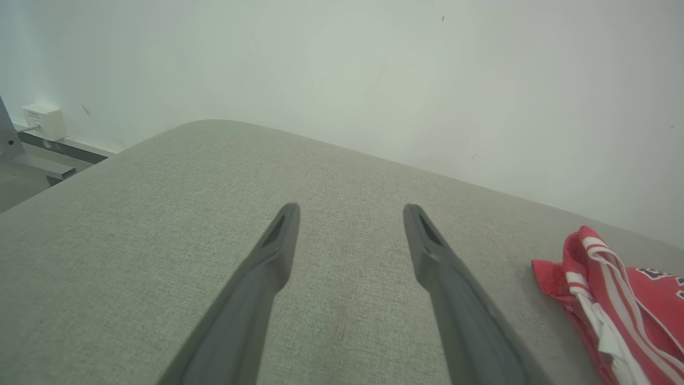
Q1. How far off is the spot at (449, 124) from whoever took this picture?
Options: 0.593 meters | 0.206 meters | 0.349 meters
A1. 0.593 meters

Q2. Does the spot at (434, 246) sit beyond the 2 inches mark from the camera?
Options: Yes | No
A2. Yes

